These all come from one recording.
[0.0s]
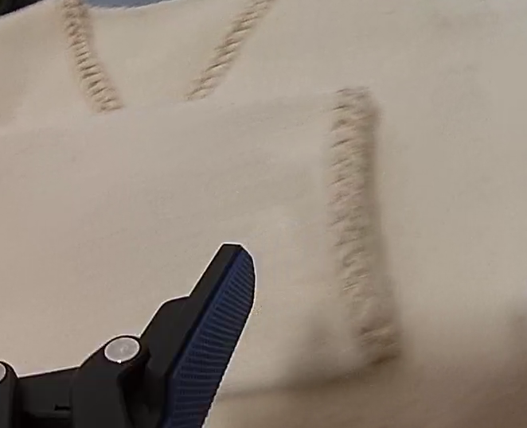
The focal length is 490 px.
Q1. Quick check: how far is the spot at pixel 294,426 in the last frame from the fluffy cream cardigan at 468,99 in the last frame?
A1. Roughly 6.6 inches.

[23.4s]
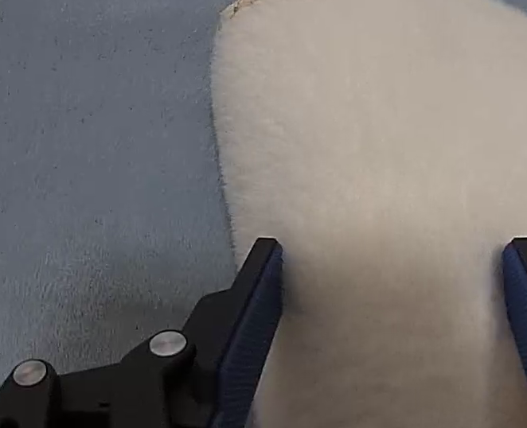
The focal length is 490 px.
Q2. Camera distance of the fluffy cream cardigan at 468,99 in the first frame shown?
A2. Maybe 8.5 inches.

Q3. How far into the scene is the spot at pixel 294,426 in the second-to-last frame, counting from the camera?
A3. Roughly 7.0 inches.

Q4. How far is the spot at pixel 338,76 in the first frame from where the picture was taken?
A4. The camera is 9.8 inches from the spot at pixel 338,76 in the first frame.

